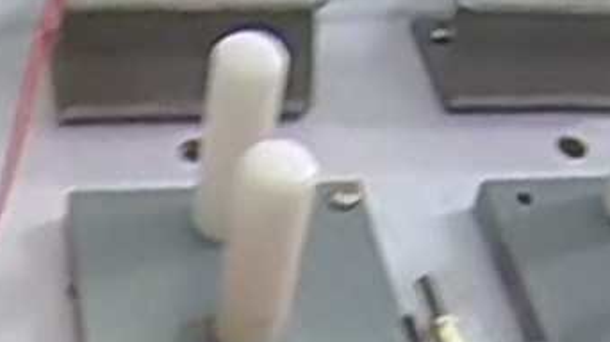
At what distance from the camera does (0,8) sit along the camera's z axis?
378 mm

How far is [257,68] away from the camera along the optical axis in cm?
29.5

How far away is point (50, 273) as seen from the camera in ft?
1.04

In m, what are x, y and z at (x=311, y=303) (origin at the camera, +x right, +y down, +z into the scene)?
(0.001, 0.031, 0.331)

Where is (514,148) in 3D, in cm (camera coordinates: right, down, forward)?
(5.3, -0.6, 37.1)

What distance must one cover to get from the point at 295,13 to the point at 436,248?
6.6cm

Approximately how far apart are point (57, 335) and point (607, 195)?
0.440 feet

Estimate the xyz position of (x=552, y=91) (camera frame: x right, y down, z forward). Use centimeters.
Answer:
(6.4, -2.1, 37.7)

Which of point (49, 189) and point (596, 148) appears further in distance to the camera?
point (596, 148)

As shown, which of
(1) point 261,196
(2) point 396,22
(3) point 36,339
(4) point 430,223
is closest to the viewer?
(1) point 261,196

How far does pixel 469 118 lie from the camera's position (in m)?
0.37

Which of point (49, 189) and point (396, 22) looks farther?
point (396, 22)

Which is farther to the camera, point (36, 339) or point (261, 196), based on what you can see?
point (36, 339)

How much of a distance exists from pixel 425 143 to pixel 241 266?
9.6 cm

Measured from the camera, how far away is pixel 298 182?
270 mm

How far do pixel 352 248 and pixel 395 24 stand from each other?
91 millimetres

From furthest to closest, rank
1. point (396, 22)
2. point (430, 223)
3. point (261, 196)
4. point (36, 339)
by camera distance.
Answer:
point (396, 22)
point (430, 223)
point (36, 339)
point (261, 196)

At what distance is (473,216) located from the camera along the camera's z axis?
0.35m

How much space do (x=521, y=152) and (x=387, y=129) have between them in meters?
0.04

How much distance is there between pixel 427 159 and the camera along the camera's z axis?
361mm

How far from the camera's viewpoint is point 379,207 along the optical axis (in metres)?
0.35

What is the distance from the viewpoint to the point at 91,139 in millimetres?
345

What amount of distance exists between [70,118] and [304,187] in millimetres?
100
